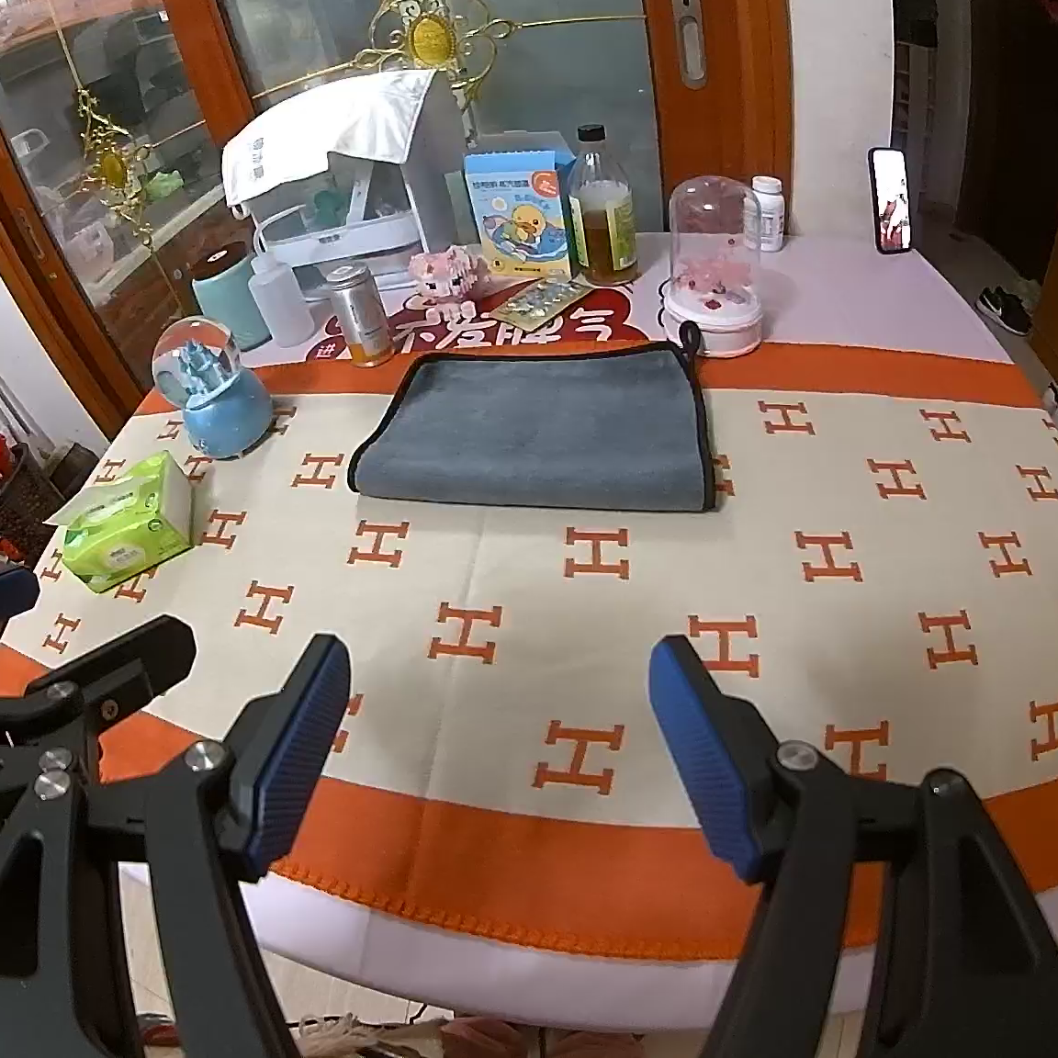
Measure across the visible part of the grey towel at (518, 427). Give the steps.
True size ≈ 29.5 cm
Opposite edges: (378, 427), (706, 427)
Size in pixels = 706 − 378 = 328 px
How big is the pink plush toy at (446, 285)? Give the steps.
True size ≈ 7.7 cm
Opposite edges: (418, 292), (482, 277)
Size in pixels = √((482 − 418)² + (292 − 277)²) = 66 px
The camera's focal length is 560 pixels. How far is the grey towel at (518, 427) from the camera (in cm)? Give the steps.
Depth = focal length × true size / size in pixels = 560 × 29.5 / 328 = 50.4 cm
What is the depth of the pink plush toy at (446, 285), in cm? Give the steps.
Depth = focal length × true size / size in pixels = 560 × 7.7 / 66 = 65.3 cm
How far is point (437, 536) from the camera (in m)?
0.437
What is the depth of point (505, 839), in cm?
28.1
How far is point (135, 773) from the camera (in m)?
0.336
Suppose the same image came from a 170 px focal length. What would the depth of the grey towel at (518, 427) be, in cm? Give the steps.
Depth = focal length × true size / size in pixels = 170 × 29.5 / 328 = 15.3 cm
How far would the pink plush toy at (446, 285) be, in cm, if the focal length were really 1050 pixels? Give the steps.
Depth = focal length × true size / size in pixels = 1050 × 7.7 / 66 = 122.5 cm
